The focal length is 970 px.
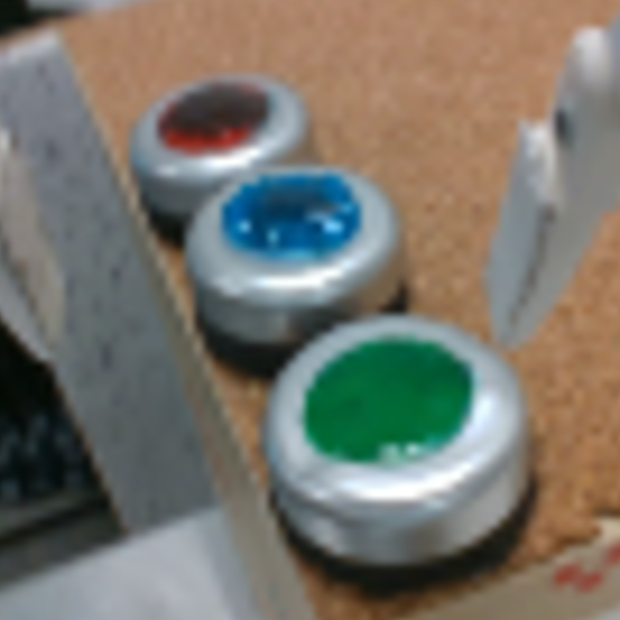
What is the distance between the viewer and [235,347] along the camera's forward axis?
0.990ft

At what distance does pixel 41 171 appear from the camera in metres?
1.11

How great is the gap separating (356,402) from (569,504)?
0.06m

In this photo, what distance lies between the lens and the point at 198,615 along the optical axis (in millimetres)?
718

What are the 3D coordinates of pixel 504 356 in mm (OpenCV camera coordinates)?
(59, 14, 297)

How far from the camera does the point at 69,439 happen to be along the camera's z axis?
1.73m

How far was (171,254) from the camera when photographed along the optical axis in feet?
1.16

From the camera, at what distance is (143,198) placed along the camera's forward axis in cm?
36.5

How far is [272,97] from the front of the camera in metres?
0.36

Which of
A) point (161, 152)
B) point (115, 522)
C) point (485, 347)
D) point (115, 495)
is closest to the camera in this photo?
point (485, 347)

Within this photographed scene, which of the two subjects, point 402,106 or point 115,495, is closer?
point 402,106

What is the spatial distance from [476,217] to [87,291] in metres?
0.95

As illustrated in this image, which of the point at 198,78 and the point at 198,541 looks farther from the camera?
the point at 198,541

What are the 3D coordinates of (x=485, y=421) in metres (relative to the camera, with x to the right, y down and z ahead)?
(0.043, 0.027, 0.236)

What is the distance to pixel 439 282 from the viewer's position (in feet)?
1.07

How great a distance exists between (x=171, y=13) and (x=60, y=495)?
1.27 meters

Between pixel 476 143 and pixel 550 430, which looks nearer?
pixel 550 430

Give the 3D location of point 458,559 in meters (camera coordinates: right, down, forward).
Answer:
(0.036, 0.061, 0.238)

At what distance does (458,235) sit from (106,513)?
4.891ft

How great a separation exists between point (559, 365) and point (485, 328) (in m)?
0.03

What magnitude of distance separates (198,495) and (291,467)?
4.363 ft

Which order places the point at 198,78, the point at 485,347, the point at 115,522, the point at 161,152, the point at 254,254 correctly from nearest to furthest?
the point at 485,347
the point at 254,254
the point at 161,152
the point at 198,78
the point at 115,522

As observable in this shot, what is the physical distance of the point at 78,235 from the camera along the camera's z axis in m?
1.18
